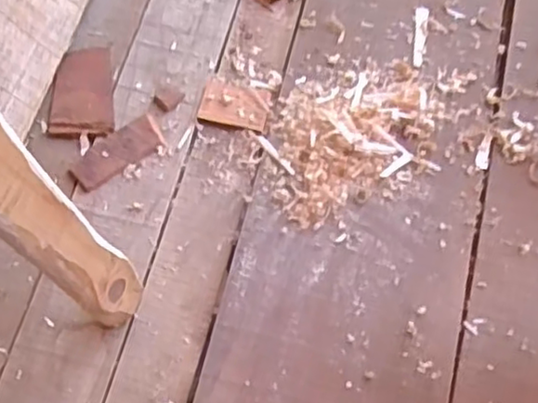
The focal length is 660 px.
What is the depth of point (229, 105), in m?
0.617
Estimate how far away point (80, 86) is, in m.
0.620
